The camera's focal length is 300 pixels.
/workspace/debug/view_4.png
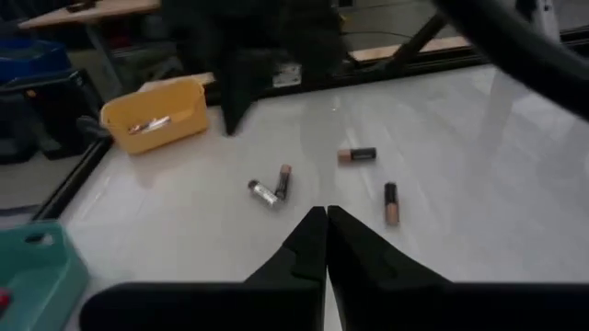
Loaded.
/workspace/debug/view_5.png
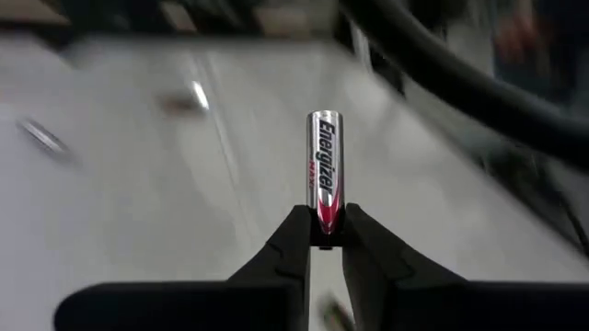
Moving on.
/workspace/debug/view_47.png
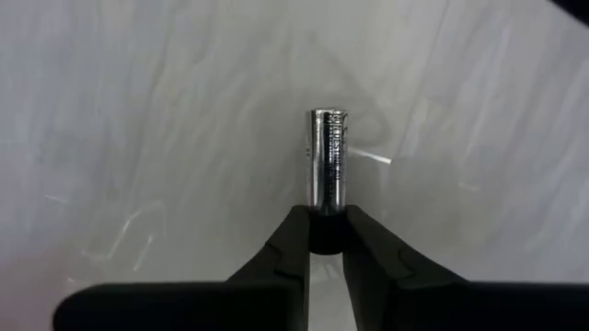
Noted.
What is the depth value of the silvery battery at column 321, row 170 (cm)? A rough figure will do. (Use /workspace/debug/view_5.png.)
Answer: 11
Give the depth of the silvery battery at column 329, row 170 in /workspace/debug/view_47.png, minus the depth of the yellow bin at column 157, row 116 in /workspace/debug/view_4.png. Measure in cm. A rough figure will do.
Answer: -43
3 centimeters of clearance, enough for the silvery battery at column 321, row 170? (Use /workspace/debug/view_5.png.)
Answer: yes
